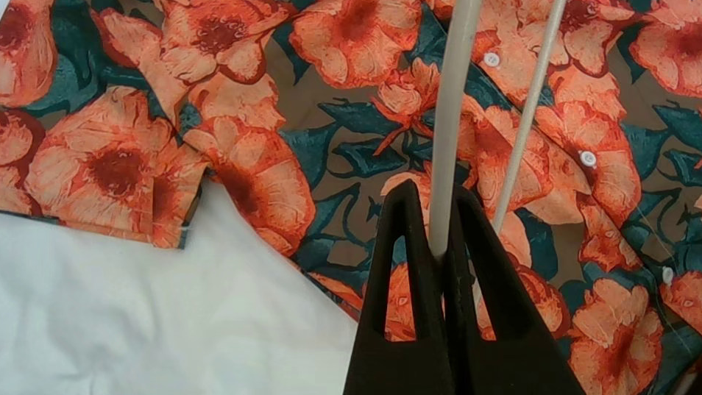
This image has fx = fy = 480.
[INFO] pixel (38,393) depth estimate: 12.0 inches
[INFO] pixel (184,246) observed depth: 13.0 inches
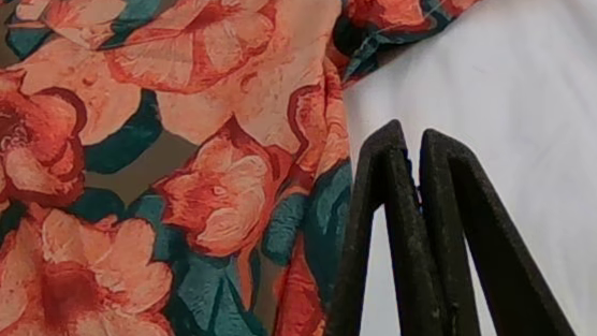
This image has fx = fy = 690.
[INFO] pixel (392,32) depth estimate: 15.1 inches
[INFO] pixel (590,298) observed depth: 11.5 inches
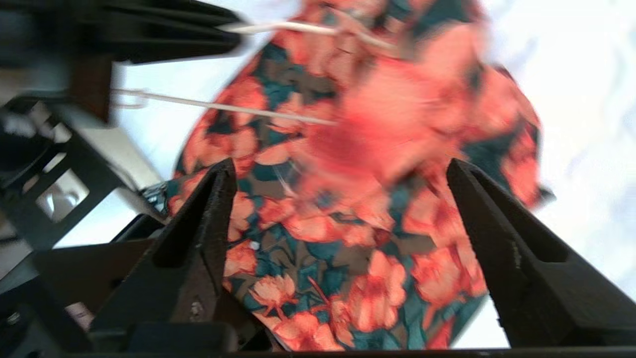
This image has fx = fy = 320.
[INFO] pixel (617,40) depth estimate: 13.4 inches
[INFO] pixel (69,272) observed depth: 9.1 inches
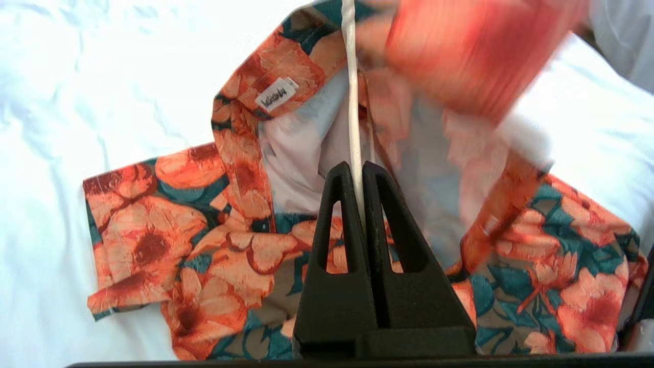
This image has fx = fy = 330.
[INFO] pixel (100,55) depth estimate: 18.3 inches
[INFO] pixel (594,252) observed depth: 15.1 inches
